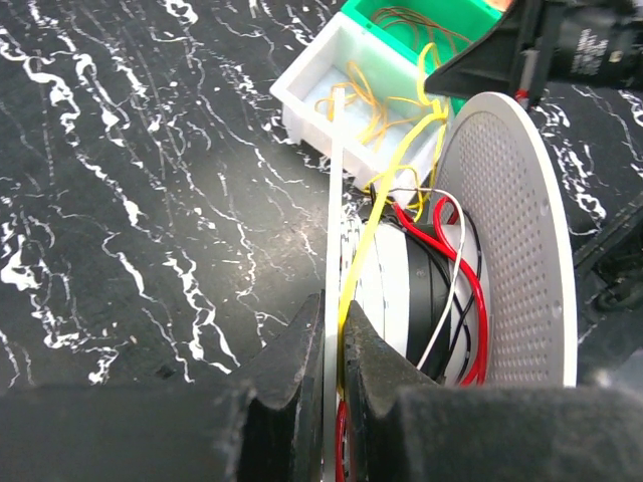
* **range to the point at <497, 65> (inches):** 14
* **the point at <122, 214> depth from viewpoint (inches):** 18
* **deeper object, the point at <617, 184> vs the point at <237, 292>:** point at <617, 184>
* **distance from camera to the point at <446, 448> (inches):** 1
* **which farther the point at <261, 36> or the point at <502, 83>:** point at <261, 36>
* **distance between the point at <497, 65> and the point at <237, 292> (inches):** 13
